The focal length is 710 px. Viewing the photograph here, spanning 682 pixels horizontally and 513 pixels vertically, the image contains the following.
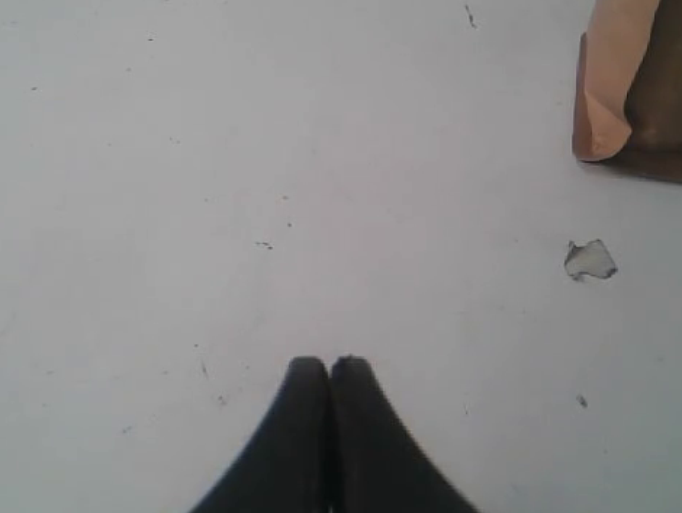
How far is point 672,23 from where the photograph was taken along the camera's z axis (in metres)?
0.280

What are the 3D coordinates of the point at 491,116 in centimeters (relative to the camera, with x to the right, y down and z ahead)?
(7.8, -7.2, 37.0)

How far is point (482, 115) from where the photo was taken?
0.372 meters

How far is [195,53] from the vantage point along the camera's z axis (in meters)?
0.430

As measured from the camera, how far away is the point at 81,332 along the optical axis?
0.285m

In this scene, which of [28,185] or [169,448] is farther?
[28,185]

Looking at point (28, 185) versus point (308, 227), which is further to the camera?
point (28, 185)

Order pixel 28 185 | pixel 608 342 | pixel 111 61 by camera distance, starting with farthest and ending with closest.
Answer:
pixel 111 61
pixel 28 185
pixel 608 342

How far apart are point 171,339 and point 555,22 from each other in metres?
0.302

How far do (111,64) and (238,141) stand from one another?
0.389ft

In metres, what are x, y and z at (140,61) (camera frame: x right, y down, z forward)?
(-0.122, -0.118, 0.427)

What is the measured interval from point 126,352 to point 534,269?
0.167 m

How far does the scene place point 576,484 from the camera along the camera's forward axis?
0.233 m

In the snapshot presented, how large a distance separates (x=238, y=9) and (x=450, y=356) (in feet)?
0.986

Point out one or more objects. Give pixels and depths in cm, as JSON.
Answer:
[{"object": "table", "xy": [147, 121], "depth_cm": 38.4}]

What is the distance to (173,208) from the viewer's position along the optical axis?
334 millimetres

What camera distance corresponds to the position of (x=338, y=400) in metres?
0.100

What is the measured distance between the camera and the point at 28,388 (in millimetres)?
268
